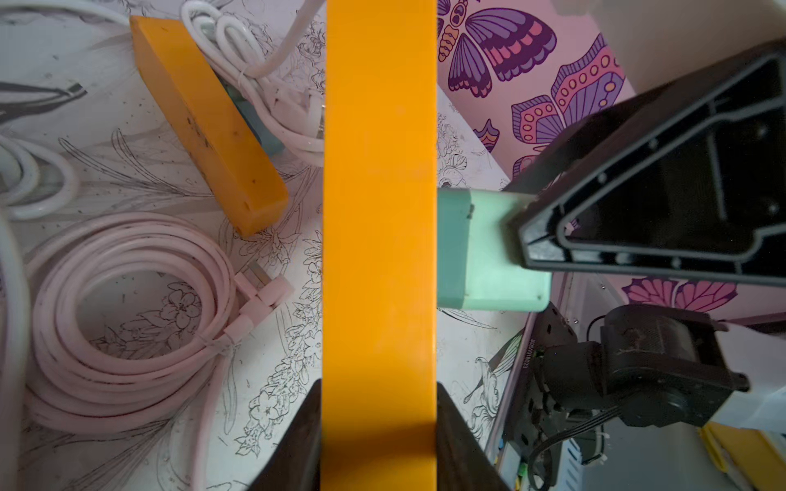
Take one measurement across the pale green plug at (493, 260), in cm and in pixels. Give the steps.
Actual size ≈ 3.7 cm
Edge pixels: (493, 310), (495, 191)
Size in pixels = √((495 - 493)² + (310 - 191)²) = 119 px
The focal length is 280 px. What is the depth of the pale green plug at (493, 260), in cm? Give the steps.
Distance from the camera = focal length · actual size / size in pixels = 280 · 3.7 / 119 = 8.7 cm
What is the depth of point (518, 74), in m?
0.443
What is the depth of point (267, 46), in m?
0.306
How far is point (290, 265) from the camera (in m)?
0.228
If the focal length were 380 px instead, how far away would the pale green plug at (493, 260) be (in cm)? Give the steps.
Distance from the camera = focal length · actual size / size in pixels = 380 · 3.7 / 119 = 11.8 cm
